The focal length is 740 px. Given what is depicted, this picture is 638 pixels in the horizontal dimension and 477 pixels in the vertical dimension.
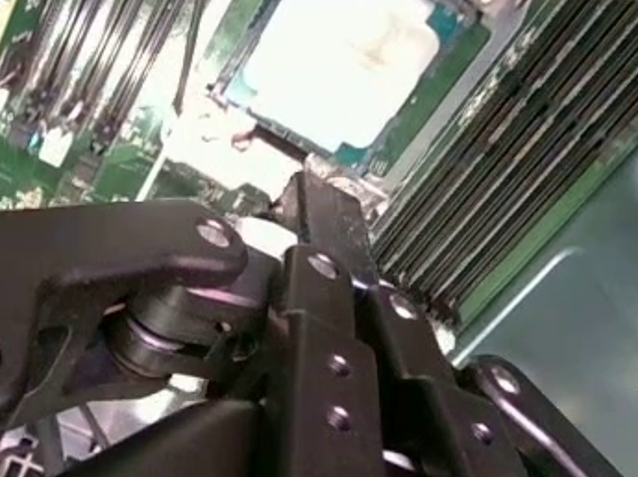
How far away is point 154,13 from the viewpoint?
0.203 m

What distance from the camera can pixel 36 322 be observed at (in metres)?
0.081

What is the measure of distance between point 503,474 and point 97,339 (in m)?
0.061

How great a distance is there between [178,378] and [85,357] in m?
0.017

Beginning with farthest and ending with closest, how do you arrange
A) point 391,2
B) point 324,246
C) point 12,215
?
point 391,2 → point 324,246 → point 12,215

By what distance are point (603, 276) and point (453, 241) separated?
0.046 m

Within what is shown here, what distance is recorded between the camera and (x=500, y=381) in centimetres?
12.5

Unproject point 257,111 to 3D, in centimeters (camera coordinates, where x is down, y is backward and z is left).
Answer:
(-3.6, -21.3, 1.8)

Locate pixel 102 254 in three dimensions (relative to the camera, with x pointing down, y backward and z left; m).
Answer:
(0.002, -0.098, 0.030)

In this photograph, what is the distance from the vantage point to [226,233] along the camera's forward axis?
0.121 m

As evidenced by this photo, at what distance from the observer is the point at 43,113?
20.7 centimetres

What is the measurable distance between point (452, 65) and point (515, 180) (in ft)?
0.137

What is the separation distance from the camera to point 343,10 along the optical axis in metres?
0.197

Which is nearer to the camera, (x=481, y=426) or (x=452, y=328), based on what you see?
(x=481, y=426)

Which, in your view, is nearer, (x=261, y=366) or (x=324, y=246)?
(x=261, y=366)

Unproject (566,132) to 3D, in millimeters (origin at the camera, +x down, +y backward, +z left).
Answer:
(-31, -221, -72)

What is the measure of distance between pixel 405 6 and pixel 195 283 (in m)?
0.118

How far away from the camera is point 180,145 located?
22.3 centimetres

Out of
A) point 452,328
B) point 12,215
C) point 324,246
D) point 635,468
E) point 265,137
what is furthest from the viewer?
point 452,328

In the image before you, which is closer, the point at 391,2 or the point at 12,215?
the point at 12,215

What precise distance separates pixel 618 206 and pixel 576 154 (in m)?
0.020

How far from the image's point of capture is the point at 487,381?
4.88 inches

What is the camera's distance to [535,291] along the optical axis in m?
0.240
